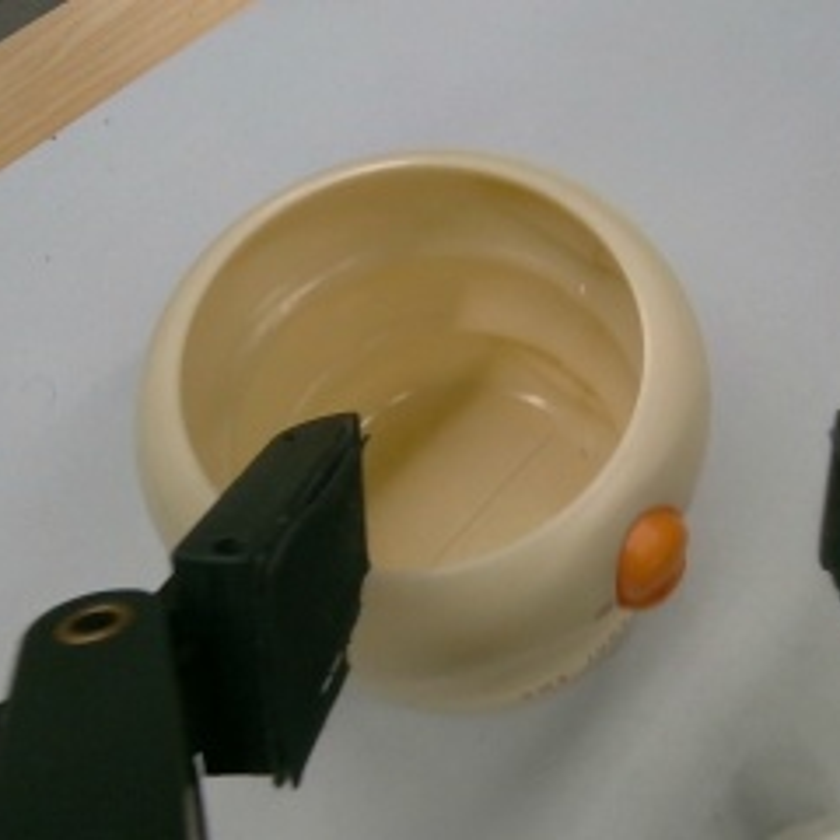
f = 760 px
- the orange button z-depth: 118 mm.
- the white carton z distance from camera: No white carton visible.
